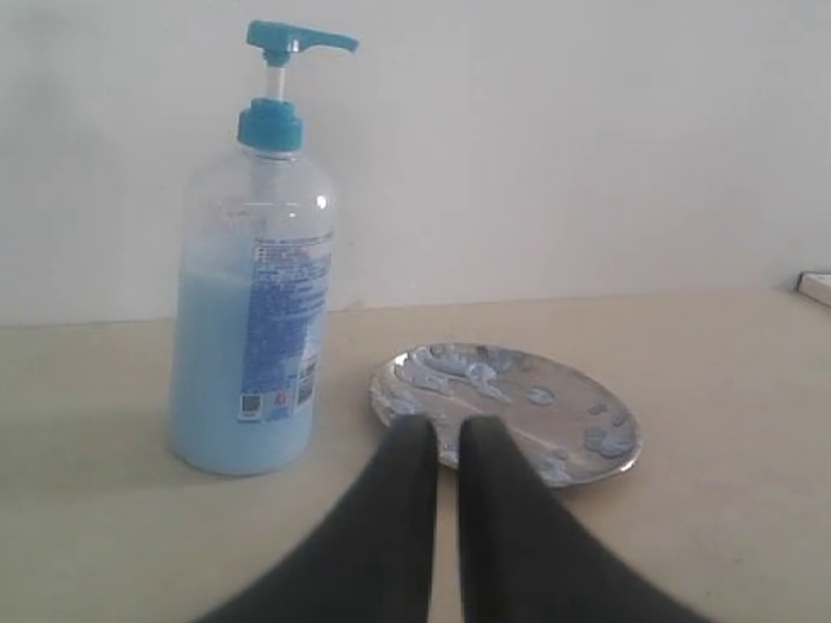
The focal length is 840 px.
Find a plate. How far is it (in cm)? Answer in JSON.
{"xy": [512, 405], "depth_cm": 64.8}
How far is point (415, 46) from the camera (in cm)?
71.5
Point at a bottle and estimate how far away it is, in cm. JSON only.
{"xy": [253, 338], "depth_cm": 49.4}
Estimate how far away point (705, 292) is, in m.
1.063
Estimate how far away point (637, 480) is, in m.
0.605
